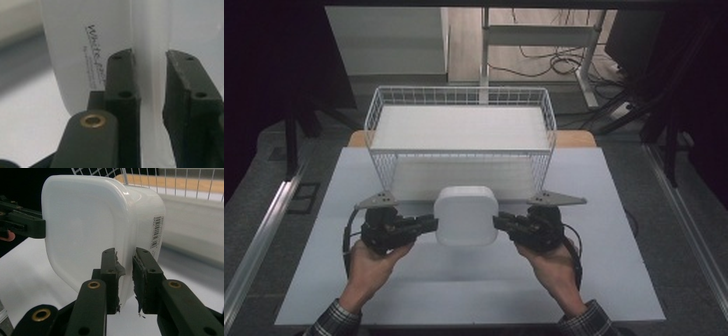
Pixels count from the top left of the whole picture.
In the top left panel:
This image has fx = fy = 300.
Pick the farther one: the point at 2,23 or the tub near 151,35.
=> point at 2,23
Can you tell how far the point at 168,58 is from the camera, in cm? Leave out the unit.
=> 10.7
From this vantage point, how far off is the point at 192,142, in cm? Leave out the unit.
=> 8.4
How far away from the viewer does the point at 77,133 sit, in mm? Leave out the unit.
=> 71
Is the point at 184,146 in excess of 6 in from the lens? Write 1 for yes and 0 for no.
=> 0
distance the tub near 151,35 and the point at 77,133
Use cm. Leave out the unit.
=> 5.4
